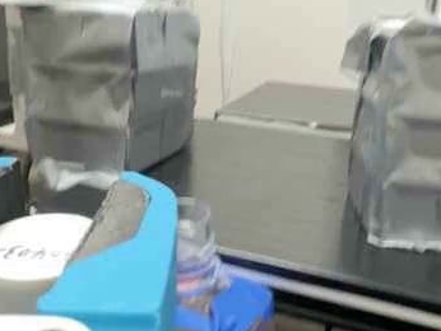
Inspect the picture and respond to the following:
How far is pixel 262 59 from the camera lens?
1167 mm

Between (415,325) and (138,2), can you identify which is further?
(138,2)

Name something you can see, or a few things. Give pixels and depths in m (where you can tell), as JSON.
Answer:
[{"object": "cap", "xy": [27, 254]}, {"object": "uncapped bottle", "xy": [194, 247], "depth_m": 0.242}]

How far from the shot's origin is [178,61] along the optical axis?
406mm

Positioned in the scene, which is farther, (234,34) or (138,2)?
(138,2)

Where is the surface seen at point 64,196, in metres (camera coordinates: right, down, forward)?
(-0.096, 0.019, 0.346)

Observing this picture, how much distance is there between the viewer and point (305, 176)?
40.1 centimetres

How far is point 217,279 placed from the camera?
25.4 cm

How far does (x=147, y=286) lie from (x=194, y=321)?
157 millimetres

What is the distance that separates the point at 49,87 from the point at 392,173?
0.759 feet

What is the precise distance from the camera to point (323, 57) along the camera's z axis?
1.114m

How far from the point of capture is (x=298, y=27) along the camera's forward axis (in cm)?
111.7

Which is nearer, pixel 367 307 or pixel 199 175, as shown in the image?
pixel 367 307

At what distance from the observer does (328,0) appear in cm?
108.0

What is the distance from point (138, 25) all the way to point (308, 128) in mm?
238

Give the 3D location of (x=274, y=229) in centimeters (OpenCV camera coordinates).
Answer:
(3.0, 3.6, 31.3)

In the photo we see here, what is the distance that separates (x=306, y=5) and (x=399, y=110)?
2.865 ft

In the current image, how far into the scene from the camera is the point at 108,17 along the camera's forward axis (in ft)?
1.138
